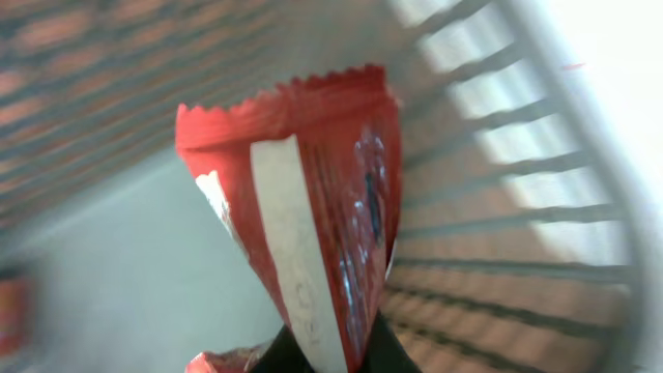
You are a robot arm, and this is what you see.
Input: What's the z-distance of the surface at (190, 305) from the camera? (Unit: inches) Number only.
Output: 11.9
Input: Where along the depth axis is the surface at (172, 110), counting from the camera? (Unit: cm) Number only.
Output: 25.5
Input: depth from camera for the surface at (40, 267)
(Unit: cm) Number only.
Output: 26.7
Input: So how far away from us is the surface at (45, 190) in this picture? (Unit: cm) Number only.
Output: 24.2
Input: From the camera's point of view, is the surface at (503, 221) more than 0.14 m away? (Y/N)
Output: Y
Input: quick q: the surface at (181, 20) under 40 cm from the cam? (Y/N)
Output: Y
